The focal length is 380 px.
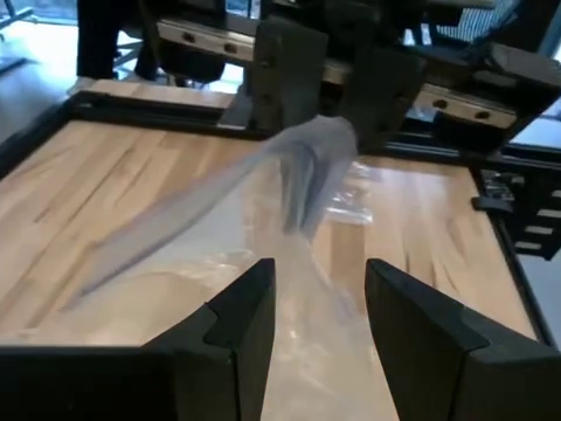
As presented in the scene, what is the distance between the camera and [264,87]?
6.43 inches

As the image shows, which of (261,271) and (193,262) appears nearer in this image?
(261,271)

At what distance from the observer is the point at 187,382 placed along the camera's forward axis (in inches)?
1.57

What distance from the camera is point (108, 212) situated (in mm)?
528

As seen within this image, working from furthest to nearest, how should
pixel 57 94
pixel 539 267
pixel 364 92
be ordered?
1. pixel 57 94
2. pixel 539 267
3. pixel 364 92

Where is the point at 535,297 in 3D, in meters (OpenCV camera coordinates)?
(0.308, 0.105, 0.449)

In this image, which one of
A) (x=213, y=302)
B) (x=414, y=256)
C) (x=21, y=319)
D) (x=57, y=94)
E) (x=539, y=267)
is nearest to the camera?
(x=213, y=302)

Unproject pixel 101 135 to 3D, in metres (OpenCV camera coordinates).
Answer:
(-0.323, -0.136, 0.682)

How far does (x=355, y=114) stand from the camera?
0.527 ft

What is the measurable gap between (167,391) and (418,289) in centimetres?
6.4

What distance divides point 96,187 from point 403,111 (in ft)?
1.717

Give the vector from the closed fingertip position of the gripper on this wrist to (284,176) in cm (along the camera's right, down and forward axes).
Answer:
(-0.9, -3.4, 4.3)

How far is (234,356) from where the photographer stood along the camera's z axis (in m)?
0.059

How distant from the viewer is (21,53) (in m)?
3.088

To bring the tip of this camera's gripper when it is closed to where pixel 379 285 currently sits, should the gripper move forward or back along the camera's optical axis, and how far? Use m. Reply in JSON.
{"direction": "back", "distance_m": 0.019}

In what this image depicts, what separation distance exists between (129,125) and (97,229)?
11.15 inches

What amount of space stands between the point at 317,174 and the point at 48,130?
0.683m

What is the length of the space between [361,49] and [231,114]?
59.1cm

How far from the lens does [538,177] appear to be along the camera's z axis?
637mm

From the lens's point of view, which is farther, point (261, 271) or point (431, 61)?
point (431, 61)

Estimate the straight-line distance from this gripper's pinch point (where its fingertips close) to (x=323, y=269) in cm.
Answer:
35.9

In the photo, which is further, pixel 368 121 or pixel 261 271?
pixel 368 121

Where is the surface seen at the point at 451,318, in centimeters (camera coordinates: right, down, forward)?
(3.1, 2.0, 6.8)

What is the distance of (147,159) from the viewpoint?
0.630m

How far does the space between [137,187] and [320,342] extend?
359 millimetres

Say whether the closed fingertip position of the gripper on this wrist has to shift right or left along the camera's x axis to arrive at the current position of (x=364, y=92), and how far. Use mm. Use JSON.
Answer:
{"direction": "right", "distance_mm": 23}

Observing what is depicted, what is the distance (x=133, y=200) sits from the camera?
1.806 feet
